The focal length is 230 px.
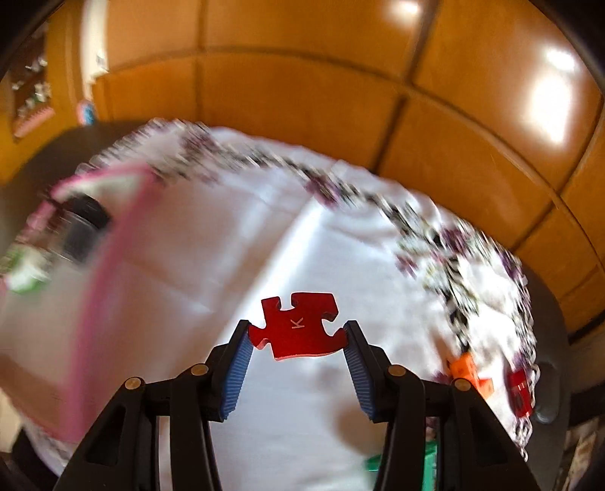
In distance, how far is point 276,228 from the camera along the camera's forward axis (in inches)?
9.18

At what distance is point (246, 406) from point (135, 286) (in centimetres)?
13.5

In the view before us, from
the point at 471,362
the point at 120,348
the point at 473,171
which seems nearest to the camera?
the point at 120,348

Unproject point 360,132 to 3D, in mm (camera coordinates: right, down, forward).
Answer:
(107, -221, 335)

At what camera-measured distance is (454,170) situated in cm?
31.4

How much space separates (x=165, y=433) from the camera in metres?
0.108

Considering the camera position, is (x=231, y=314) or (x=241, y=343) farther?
(x=231, y=314)

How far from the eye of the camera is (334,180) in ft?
0.991

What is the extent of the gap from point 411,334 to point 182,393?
0.199 m

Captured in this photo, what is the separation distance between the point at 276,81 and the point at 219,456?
48.1 cm

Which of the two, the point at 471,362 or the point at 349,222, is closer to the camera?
the point at 471,362

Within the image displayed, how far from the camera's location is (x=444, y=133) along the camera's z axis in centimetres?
27.7

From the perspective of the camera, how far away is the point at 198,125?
0.356m

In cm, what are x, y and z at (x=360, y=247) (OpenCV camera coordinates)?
(6.7, -1.7, 24.1)

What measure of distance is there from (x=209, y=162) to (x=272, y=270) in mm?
194

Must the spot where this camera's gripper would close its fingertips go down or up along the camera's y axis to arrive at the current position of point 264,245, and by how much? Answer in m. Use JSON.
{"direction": "up", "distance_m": 0.054}

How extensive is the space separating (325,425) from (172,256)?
0.627 ft

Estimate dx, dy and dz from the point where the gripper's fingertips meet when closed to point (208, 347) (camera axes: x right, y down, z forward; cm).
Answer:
(-6.6, 2.5, 2.5)

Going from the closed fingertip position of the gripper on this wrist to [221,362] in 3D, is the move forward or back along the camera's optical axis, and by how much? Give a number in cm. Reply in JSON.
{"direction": "back", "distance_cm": 4.9}

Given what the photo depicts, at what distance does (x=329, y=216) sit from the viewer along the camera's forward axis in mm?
258

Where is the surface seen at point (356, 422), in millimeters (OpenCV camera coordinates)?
(44, 120, 141)

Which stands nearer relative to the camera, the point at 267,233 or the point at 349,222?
the point at 267,233

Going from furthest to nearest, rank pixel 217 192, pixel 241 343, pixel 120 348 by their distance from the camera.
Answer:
pixel 217 192 > pixel 120 348 > pixel 241 343

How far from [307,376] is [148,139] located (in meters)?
0.444

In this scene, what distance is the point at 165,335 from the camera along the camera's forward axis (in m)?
0.151

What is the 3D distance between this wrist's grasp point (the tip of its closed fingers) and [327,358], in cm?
5.9

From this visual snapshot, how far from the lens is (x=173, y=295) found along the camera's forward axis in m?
0.171
